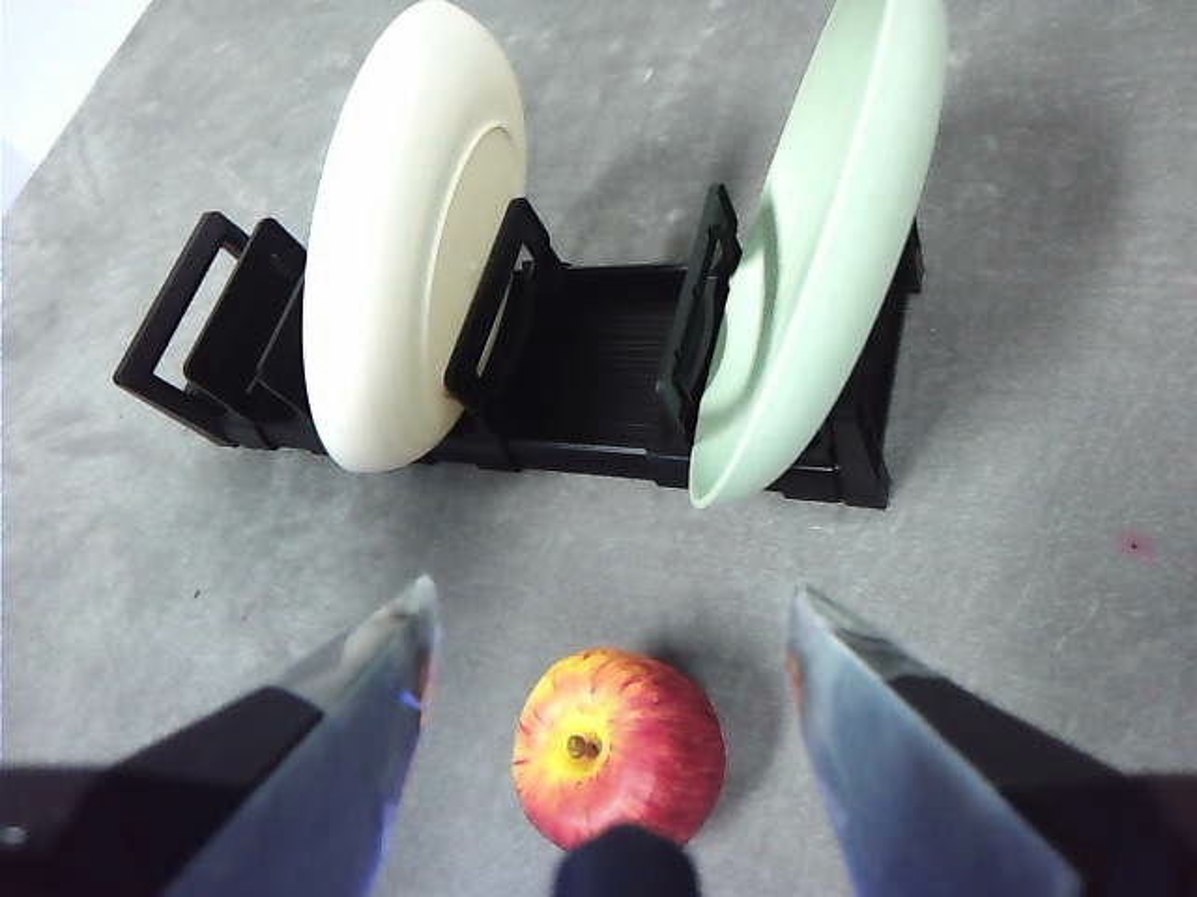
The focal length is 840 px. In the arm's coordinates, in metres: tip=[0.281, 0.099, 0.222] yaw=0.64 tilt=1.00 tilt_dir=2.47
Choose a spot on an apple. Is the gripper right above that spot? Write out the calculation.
Apple: pixel (620, 746)
Going straight down, the gripper lands at: (819, 828)
Gap right in the picture ≈ -0.051 m
Gap up in the picture ≈ 0.015 m
Picture right, in the arm's axes = (cos(yaw), sin(yaw)) = (cos(0.64), sin(0.64)) = (0.802, 0.597)
Picture up, in the arm's axes = (-sin(yaw), cos(yaw)) = (-0.597, 0.802)
Move = gap right × picture right + gap up × picture up = -0.051 × (0.802, 0.597) + 0.015 × (-0.597, 0.802) = (-0.050, -0.018) m
New position = tip + move = (0.281, 0.099) + (-0.050, -0.018) = (0.231, 0.081) m
Length of the move = √((-0.050)² + (-0.018)²) = 0.053 m
Lined up (within 0.02 m)? 0.053 ≥ 0.02, so no
